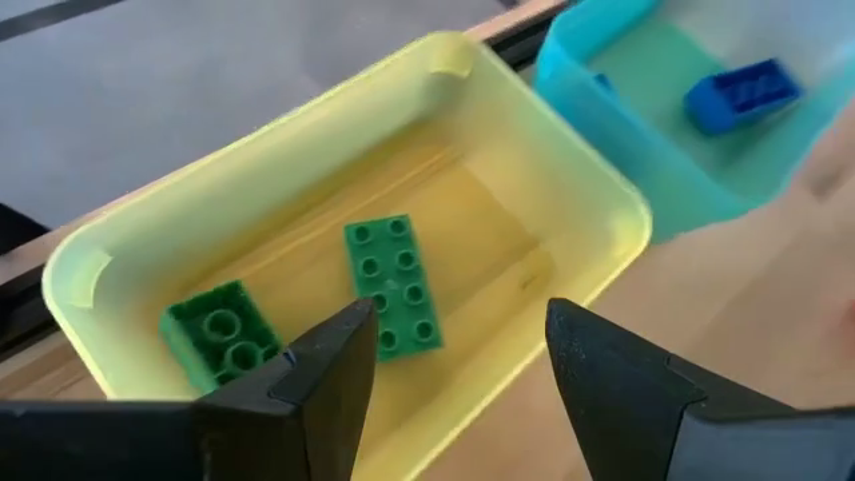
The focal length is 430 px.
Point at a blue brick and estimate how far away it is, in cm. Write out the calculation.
Position in the image: (742, 98)
Opposite edges: (690, 115), (790, 76)
Span in pixels = √((790 - 690)² + (115 - 76)²) = 107 px
True span ≈ 6.6 cm
Distance = focal length × true span / span in pixels = 430 × 6.6 / 107 = 26.5 cm
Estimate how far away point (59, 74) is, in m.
1.07
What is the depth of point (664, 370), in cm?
7.0
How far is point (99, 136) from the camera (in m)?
1.01
